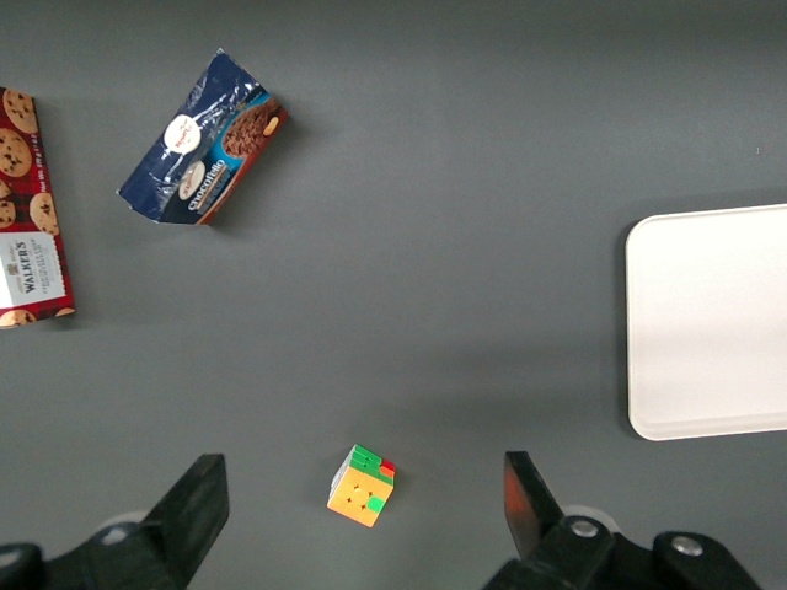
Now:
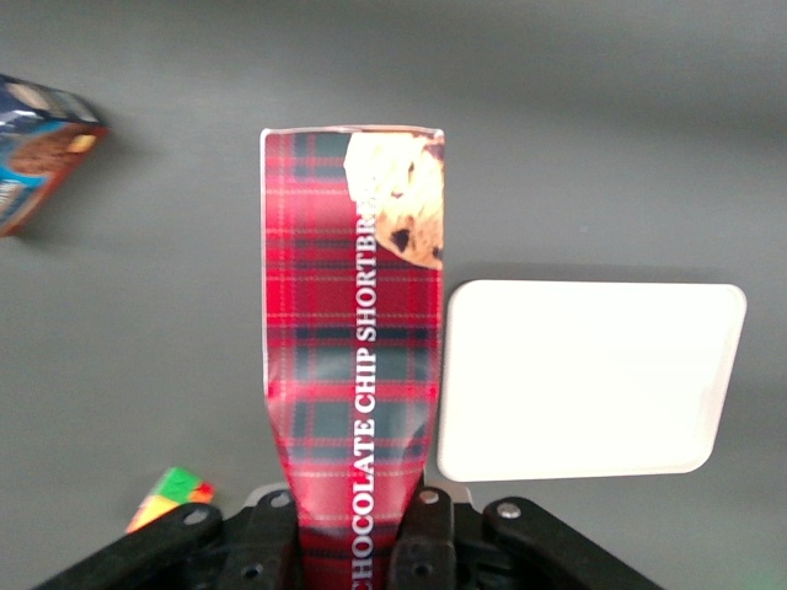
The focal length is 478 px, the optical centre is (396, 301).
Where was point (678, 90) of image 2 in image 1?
out of view
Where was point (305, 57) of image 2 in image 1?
[458, 21]
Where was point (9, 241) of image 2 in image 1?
[205, 229]
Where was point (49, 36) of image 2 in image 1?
[239, 43]
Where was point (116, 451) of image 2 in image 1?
[300, 431]
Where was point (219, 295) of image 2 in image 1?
[391, 262]
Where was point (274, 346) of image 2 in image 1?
moved
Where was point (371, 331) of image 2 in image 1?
out of view
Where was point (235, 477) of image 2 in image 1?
[415, 454]
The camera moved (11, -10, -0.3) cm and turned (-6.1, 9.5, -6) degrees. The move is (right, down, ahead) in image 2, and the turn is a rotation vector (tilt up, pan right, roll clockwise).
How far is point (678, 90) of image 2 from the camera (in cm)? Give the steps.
In image 1: out of view, so can't triangulate
Estimated depth ≈ 53.4 cm
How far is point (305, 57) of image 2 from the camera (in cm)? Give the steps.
In image 1: (458, 21)
Lens distortion: small
Without the rotation = (458, 21) rotated by (6.1, -9.5, 6) degrees = (413, -43)
Shift in x = 413 − 305 = 108 px
Pixels from centre = 413 − 396 = 17 px
Depth = (focal length × move right − pixels from centre × move ahead) / shift = (478 × 11 − 17 × (-0.3)) / 108 = (5258 − (-5.1)) / 108 = 5263.1 / 108 = 48.7 cm
